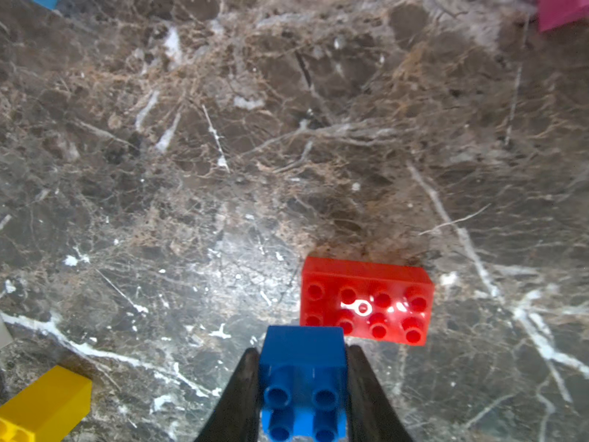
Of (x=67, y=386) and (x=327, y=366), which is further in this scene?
(x=67, y=386)

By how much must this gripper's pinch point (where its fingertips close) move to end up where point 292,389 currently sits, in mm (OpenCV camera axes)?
(-5, 3, -11)

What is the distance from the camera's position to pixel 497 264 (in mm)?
124

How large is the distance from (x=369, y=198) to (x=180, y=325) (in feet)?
0.476

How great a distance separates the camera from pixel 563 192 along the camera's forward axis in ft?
0.365

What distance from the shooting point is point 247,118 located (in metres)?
0.130

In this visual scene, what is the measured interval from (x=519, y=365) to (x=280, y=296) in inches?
5.51

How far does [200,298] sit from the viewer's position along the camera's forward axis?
0.533ft

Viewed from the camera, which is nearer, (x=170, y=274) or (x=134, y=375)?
(x=170, y=274)

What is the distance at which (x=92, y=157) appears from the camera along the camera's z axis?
152mm

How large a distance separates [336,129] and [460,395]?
0.162m

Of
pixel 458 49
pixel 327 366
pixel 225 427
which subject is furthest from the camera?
pixel 458 49

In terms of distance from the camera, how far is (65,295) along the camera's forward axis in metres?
0.183

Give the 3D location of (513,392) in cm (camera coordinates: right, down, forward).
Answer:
(12.7, 9.2, 13.9)

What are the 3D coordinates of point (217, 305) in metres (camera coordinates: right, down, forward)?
(-0.049, 0.051, 0.161)

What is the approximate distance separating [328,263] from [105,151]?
143mm

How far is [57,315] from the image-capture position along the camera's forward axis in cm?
18.9

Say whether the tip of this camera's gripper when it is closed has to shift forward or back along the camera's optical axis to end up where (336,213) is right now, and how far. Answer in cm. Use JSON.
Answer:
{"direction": "forward", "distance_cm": 3.8}

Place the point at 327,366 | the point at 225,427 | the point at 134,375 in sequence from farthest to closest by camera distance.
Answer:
the point at 134,375
the point at 327,366
the point at 225,427

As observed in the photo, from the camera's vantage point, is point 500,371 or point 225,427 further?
point 500,371

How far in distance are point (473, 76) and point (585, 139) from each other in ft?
0.185

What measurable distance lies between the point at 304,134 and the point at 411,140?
5.3cm

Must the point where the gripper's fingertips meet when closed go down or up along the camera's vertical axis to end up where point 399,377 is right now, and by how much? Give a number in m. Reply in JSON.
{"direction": "down", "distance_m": 0.039}

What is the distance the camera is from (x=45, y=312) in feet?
0.626

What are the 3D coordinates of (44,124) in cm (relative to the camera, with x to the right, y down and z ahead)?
(-14.9, -5.4, 15.3)

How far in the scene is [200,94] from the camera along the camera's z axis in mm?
132

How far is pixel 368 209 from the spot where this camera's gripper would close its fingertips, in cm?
7.4
